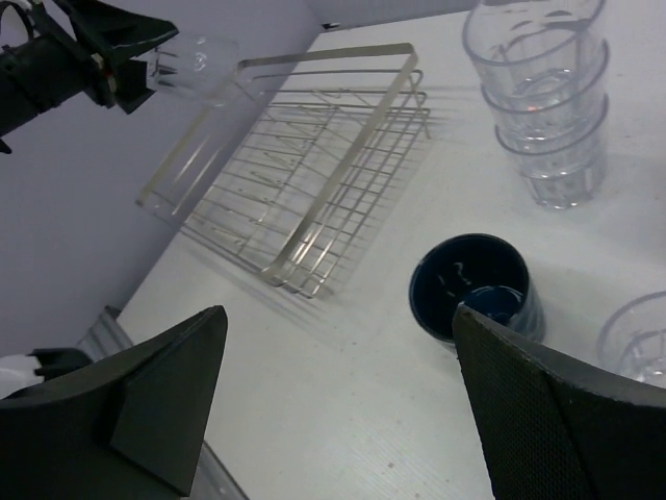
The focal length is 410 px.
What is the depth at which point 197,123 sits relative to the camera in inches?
27.71

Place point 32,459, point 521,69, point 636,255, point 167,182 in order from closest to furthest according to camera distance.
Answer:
point 32,459, point 521,69, point 636,255, point 167,182

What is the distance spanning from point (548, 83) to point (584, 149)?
7.9 centimetres

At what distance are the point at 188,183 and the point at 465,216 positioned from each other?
556 millimetres

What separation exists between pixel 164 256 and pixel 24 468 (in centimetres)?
73.9

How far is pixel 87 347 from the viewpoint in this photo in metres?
0.724

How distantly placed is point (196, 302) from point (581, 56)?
561 millimetres

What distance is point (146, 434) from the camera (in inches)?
3.64

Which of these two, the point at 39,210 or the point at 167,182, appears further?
the point at 167,182

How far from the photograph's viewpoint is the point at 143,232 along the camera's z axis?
76.8 cm

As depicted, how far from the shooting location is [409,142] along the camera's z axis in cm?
53.3

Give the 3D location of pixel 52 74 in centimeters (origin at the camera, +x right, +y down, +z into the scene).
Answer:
(-27.8, -17.5, 39.0)

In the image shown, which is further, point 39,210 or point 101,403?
point 39,210

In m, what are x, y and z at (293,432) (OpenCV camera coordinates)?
(-0.049, 0.180, 0.417)

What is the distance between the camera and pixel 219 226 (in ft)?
2.278

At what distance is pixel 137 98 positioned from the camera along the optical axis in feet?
1.539

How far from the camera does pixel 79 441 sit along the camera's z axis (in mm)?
72

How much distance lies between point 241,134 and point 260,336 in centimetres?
47.6

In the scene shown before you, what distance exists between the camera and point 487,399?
0.113 m

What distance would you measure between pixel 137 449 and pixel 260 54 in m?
0.866

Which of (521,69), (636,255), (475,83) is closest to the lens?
(521,69)

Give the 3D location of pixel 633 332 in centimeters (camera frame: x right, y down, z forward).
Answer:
(21.5, 5.6, 29.9)

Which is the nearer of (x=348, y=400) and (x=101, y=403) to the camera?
(x=101, y=403)
